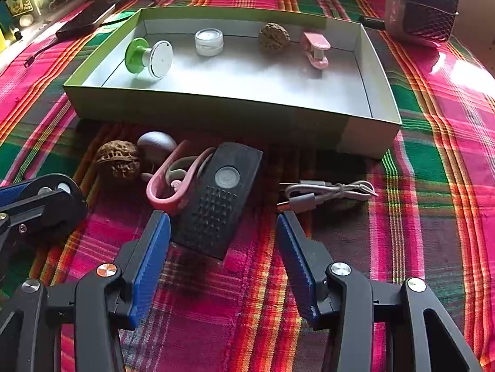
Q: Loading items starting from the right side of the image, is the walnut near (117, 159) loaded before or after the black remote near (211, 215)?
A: after
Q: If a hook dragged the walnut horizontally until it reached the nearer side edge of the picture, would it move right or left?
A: left
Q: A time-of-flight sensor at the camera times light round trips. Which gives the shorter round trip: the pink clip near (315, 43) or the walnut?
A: the walnut
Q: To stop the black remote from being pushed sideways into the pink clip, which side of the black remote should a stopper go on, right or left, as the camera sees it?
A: right
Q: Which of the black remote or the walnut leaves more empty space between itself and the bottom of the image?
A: the walnut
